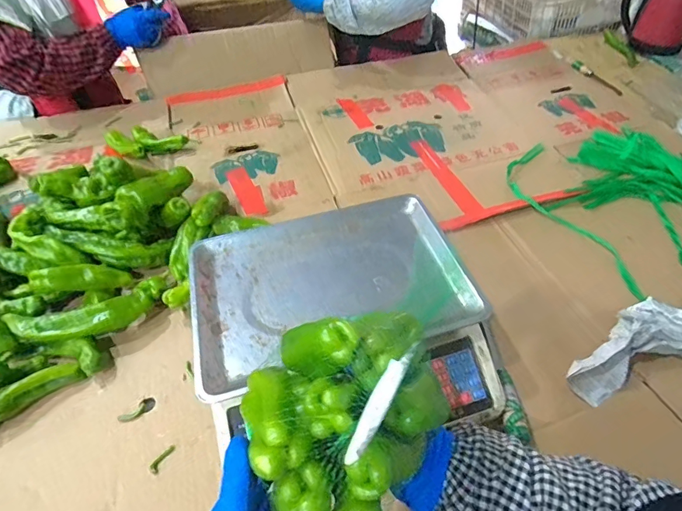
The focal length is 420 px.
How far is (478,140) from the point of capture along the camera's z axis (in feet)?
3.006

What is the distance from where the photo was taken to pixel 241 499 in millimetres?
217

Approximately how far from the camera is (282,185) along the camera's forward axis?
0.840 m

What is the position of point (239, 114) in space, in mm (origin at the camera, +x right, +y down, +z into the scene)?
(-241, -340, 1040)

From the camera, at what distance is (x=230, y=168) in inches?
34.58

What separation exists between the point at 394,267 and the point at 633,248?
45.9 centimetres

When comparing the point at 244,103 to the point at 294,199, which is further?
the point at 244,103

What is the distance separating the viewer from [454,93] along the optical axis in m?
1.070

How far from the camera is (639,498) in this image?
304 mm

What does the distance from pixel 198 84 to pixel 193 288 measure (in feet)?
2.596

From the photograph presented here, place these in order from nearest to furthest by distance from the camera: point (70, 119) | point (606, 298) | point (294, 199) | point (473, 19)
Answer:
1. point (606, 298)
2. point (294, 199)
3. point (70, 119)
4. point (473, 19)

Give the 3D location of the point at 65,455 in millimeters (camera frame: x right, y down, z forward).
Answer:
(-325, 238, 530)

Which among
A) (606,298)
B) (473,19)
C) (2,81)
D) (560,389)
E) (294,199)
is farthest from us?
(473,19)

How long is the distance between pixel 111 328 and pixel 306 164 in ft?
1.552

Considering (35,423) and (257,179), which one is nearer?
(35,423)

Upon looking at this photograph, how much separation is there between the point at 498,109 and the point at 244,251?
29.90 inches

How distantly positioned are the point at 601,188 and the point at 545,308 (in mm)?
324

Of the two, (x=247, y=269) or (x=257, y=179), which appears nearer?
(x=247, y=269)

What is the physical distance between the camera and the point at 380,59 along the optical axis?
48.12 inches

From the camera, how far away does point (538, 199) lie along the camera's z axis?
0.777m

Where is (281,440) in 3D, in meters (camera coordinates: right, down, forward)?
(-0.029, 0.094, 0.217)

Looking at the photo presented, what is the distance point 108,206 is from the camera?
0.658 metres

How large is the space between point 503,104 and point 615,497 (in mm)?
936
